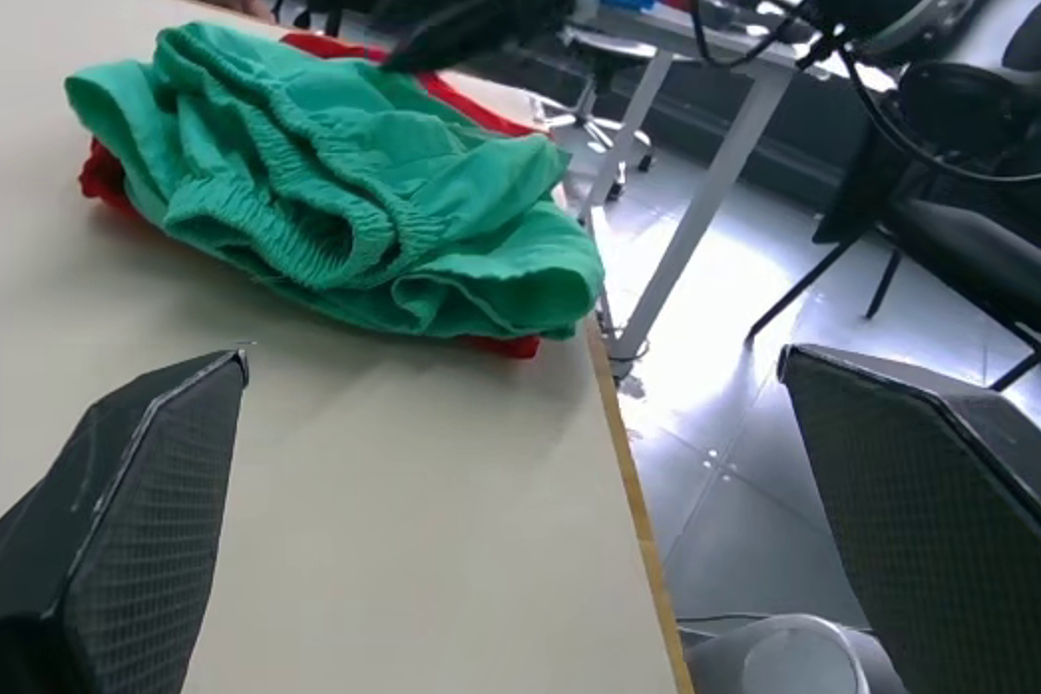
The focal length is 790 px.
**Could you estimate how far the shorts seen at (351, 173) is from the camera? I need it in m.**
0.307 m.

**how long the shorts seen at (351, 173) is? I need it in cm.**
22.3 cm.

